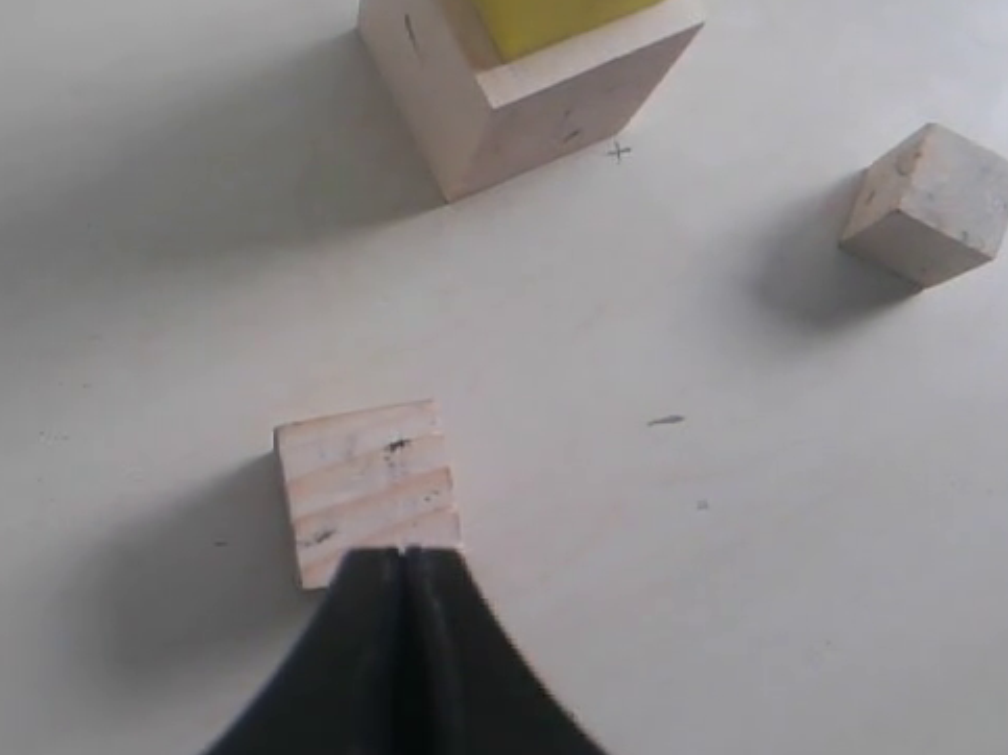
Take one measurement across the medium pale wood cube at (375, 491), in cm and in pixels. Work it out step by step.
Real size ≈ 4.9 cm
Endpoints: (289, 508), (451, 477)
Size in pixels = sqrt((451 - 289)^2 + (508 - 477)^2) = 165 px
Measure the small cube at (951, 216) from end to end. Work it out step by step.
Real size ≈ 5.4 cm
Endpoints: (866, 174), (1001, 241)
Size in pixels = sqrt((1001 - 866)^2 + (241 - 174)^2) = 151 px
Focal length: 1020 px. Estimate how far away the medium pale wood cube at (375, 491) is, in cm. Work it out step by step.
Depth = focal length * real size / size in pixels = 1020 * 4.9 / 165 = 30.3 cm
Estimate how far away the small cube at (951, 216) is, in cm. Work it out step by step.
Depth = focal length * real size / size in pixels = 1020 * 5.4 / 151 = 36.5 cm
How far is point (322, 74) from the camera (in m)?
0.388
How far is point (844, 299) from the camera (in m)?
0.393
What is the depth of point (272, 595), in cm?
34.0
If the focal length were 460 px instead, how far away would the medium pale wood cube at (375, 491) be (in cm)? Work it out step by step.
Depth = focal length * real size / size in pixels = 460 * 4.9 / 165 = 13.7 cm
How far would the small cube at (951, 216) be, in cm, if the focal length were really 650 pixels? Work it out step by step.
Depth = focal length * real size / size in pixels = 650 * 5.4 / 151 = 23.2 cm
